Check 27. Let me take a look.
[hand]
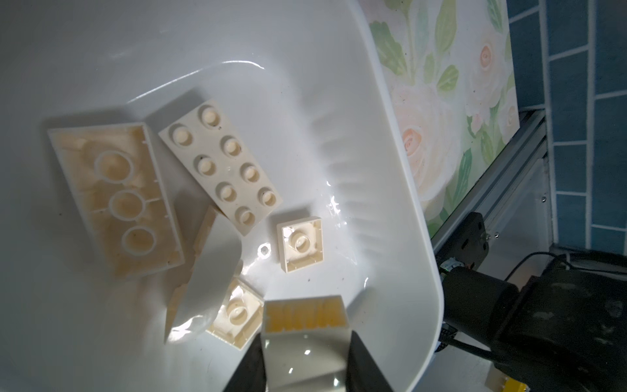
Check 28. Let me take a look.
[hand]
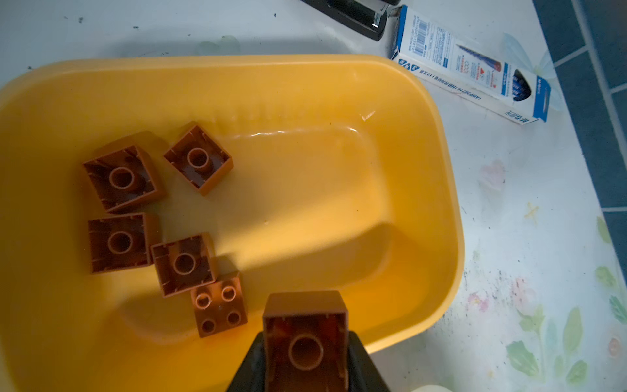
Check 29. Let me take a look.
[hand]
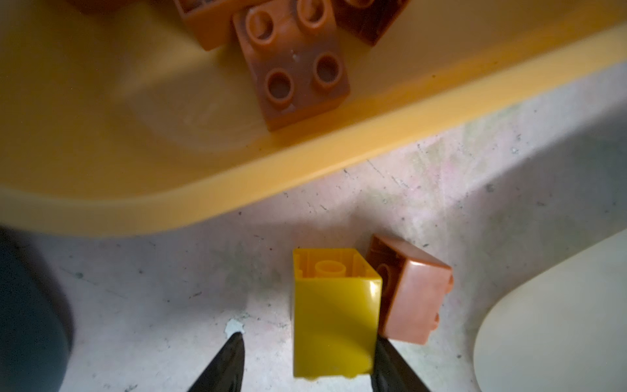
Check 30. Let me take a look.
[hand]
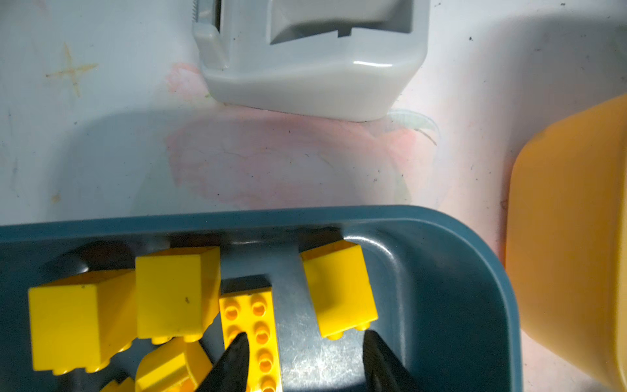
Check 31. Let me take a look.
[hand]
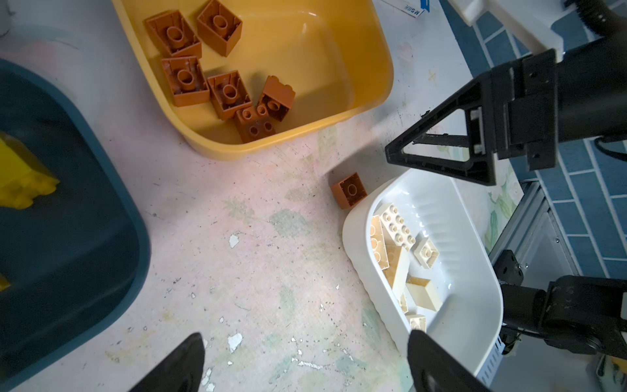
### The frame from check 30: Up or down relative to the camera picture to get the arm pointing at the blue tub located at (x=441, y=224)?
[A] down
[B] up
[B]

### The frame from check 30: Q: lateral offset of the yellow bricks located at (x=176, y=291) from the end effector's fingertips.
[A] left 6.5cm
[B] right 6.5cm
[A]

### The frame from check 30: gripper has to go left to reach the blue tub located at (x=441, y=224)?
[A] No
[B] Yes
[A]

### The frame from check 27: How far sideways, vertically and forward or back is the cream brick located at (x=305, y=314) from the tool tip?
right 0.0cm, up 2.0cm, back 0.5cm

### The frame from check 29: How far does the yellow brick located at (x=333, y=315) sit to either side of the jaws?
right 1.1cm

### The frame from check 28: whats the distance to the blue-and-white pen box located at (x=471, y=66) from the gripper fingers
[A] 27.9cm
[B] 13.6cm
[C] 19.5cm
[A]

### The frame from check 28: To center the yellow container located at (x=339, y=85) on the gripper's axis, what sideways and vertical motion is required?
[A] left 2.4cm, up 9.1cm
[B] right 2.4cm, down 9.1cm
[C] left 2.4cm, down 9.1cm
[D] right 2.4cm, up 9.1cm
[D]

